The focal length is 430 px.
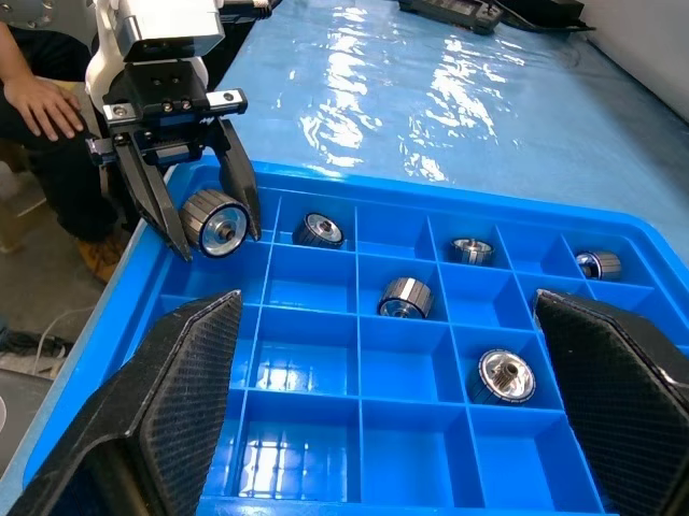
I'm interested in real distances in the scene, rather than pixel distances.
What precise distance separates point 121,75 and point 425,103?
1.328 feet

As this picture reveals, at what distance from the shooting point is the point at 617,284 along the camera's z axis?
291 millimetres

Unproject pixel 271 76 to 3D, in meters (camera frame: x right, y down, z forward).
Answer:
(-0.085, -0.234, 0.537)

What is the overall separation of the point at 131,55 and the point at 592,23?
97.9 cm

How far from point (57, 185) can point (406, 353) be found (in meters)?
0.977

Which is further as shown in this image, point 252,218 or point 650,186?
point 650,186

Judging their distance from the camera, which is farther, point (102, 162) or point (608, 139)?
point (608, 139)

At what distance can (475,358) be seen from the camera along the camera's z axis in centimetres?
26.2

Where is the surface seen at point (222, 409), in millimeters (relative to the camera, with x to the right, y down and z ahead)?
(-24, 31, 88)

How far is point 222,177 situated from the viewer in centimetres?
26.6

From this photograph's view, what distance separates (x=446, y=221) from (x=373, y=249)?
58 mm

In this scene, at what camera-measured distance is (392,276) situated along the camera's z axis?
282 mm

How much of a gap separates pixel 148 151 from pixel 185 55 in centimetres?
5.5

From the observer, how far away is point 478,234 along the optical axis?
321mm

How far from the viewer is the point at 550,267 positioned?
0.323 meters

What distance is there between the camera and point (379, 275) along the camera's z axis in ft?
0.927

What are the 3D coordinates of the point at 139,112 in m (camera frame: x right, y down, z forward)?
(-0.104, -0.077, 0.219)

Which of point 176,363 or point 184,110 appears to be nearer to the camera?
point 176,363

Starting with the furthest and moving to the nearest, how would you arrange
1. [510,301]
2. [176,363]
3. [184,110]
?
[510,301] → [184,110] → [176,363]

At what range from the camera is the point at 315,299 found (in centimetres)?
27.9

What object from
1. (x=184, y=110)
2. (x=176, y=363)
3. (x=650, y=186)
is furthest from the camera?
(x=650, y=186)

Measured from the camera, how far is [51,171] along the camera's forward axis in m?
0.911

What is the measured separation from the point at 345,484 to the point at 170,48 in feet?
0.768
